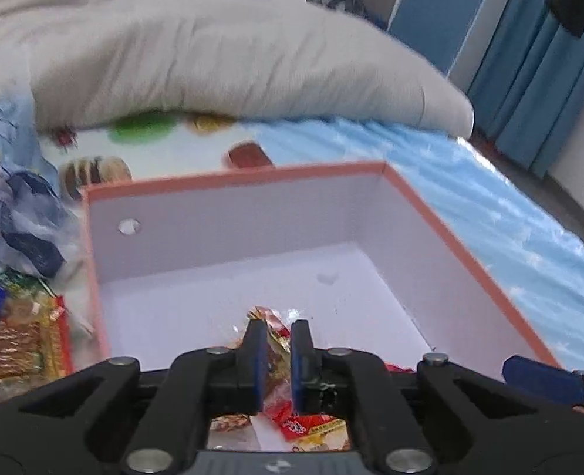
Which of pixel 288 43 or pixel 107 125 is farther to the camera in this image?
pixel 288 43

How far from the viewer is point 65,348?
1.024 feet

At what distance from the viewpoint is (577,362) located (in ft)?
1.502

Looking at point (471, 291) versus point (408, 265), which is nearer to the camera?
point (471, 291)

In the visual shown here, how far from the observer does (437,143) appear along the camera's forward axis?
0.756 metres

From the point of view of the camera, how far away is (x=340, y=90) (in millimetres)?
694

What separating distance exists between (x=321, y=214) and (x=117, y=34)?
39.4 centimetres

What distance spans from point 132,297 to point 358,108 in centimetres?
50.2

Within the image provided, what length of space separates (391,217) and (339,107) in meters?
0.320

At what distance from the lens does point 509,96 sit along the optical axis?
1.997m

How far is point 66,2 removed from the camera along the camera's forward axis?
0.644 m

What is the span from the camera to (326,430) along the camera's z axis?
0.340m

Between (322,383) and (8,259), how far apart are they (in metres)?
0.387

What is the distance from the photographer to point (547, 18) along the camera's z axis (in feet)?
5.536

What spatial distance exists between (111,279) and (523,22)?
89.28 inches

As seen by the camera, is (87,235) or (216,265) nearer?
(87,235)

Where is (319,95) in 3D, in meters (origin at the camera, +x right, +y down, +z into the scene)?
(0.045, -0.229, 0.686)

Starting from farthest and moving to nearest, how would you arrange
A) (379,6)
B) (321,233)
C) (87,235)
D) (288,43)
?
(379,6) > (288,43) > (321,233) > (87,235)

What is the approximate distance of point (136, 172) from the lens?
536 mm

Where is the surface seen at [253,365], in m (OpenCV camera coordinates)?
(-0.009, 0.031, 0.104)

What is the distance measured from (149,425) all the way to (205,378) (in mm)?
22

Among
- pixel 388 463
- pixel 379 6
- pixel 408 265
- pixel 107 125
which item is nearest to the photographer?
pixel 388 463

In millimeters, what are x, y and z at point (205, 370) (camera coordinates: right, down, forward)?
(-19, 30, 94)
